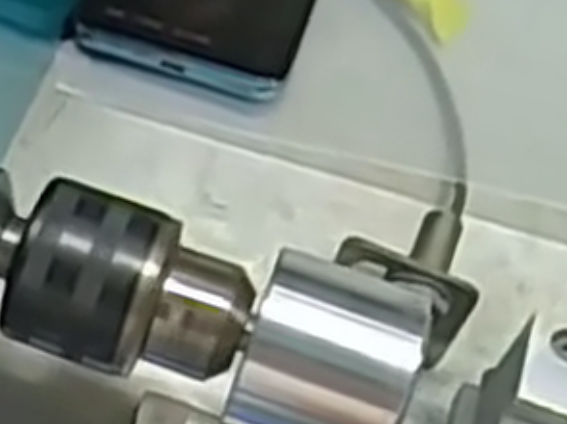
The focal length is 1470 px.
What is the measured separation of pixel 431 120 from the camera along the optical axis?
48.4 cm

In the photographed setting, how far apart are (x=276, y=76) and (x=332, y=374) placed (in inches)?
6.49

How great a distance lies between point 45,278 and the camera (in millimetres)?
329

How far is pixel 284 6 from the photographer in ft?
1.605

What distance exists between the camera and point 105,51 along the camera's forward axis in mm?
468

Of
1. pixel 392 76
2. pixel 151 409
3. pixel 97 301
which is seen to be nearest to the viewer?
pixel 97 301

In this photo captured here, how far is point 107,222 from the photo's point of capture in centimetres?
33.5

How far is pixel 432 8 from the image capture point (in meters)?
0.510

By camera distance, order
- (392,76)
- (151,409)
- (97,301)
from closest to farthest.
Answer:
(97,301), (151,409), (392,76)

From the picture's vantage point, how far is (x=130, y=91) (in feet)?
1.529

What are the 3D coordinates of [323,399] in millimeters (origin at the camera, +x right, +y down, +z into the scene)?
(9, 42, 328)

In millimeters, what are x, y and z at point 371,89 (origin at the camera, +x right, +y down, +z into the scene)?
(28, -40, 486)

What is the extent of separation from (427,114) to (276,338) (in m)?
0.173

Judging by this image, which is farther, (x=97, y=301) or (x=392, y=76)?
(x=392, y=76)

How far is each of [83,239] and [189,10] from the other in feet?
0.568

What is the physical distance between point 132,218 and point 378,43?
0.184 meters

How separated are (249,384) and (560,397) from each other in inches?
3.00

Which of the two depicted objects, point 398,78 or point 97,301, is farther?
point 398,78

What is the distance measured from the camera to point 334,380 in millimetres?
329

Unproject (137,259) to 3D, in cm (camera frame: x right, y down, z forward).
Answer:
(-3.3, 1.1, 33.1)

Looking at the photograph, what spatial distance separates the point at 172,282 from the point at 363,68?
0.570 ft

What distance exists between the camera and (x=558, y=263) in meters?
0.471
